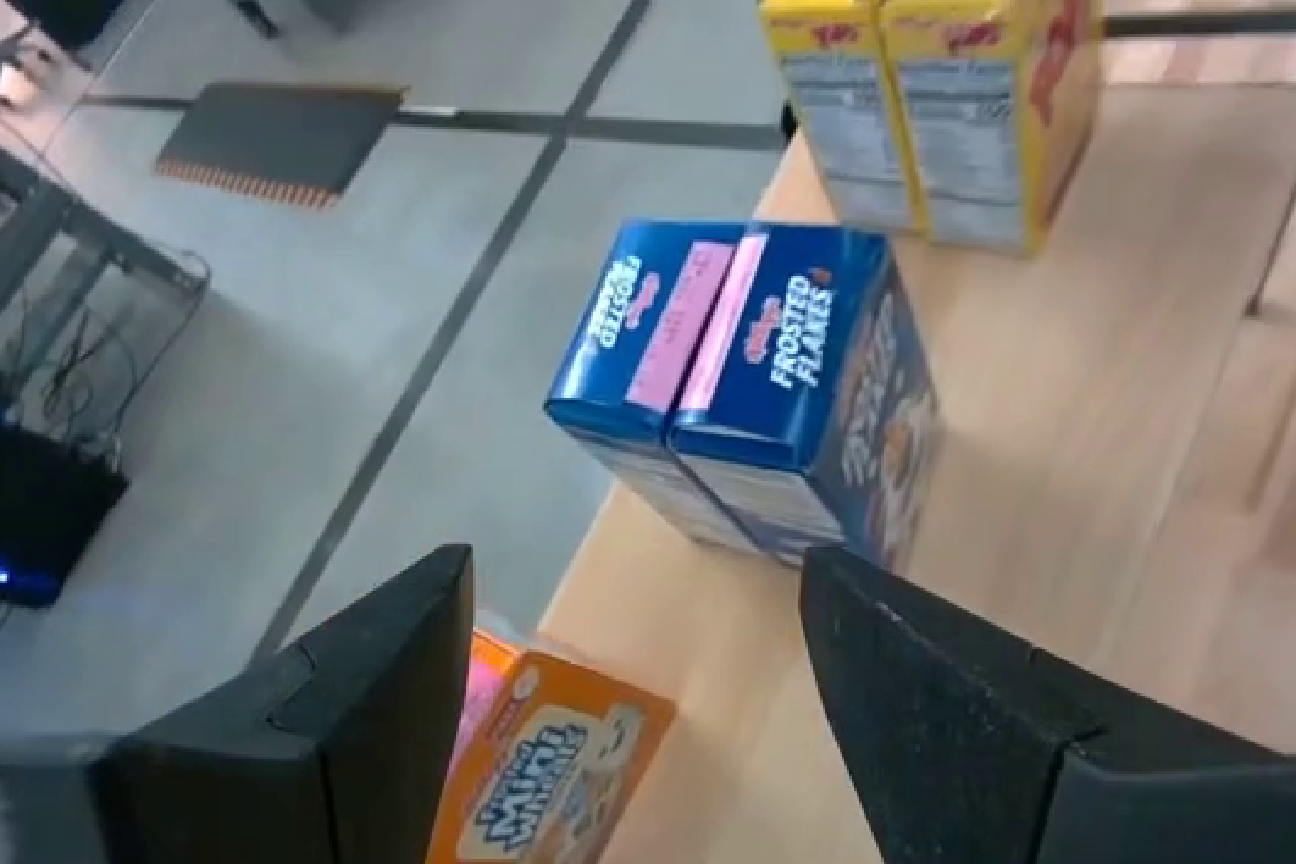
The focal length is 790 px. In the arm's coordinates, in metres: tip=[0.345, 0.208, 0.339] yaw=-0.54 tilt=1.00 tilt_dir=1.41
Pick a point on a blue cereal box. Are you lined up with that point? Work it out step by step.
Blue cereal box: at (806, 418)
Where the gripper would land if lowered straight down: (914, 780)
Error right in the image ≈ 0.011 m (as if seen from straight overhead; perspective puts the point's pixel left of the landing spot)
Error up in the image ≈ 0.066 m
Image right, in the arm's axes = (cos(yaw), sin(yaw)) = (cos(-0.54), sin(-0.54)) = (0.858, -0.514)
Image up, in the arm's axes = (-sin(yaw), cos(yaw)) = (0.514, 0.858)
Move = error right · image right + error up · image up = 0.011 · (0.858, -0.514) + 0.066 · (0.514, 0.858) = (0.043, 0.051) m
Target = tip + move = (0.345, 0.208) + (0.043, 0.051) = (0.388, 0.259) m
Distance to move = √(0.043² + 0.051²) = 0.067 m
Lined up (within 0.02 m)? 0.067 ≥ 0.02, so no
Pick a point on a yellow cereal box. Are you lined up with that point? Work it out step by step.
Yellow cereal box: at (855, 157)
Where the gripper would land if lowered straight down: (914, 780)
Error right in the image ≈ 0.036 m (as if seen from straight overhead; perspective puts the point's pixel left of the landing spot)
Error up in the image ≈ 0.218 m
Image right, in the arm's axes = (cos(yaw), sin(yaw)) = (cos(-0.54), sin(-0.54)) = (0.858, -0.514)
Image up, in the arm's axes = (-sin(yaw), cos(yaw)) = (0.514, 0.858)
Move = error right · image right + error up · image up = 0.036 · (0.858, -0.514) + 0.218 · (0.514, 0.858) = (0.143, 0.169) m
Target = tip + move = (0.345, 0.208) + (0.143, 0.169) = (0.488, 0.377) m
Distance to move = √(0.143² + 0.169²) = 0.221 m
Lined up (within 0.02 m)? 0.221 ≥ 0.02, so no
